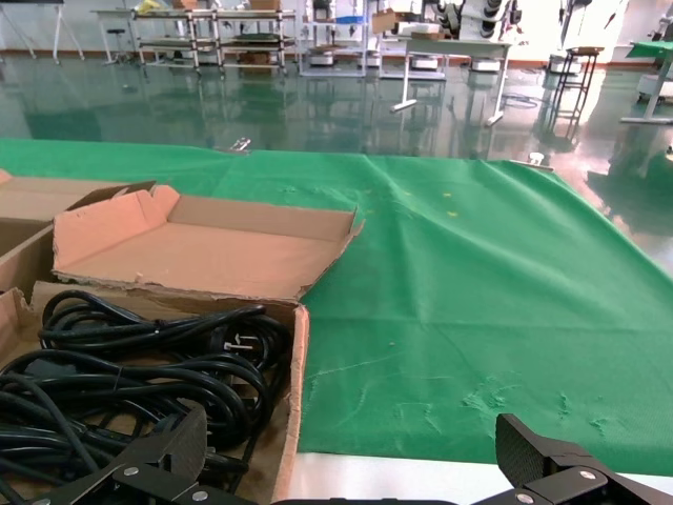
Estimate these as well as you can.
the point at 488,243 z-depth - 46.5 cm
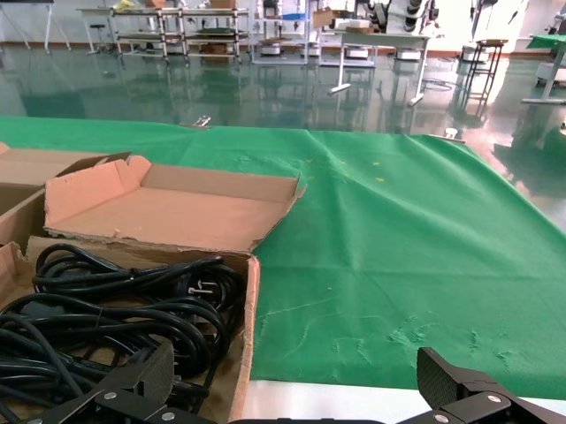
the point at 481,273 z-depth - 35.3 cm
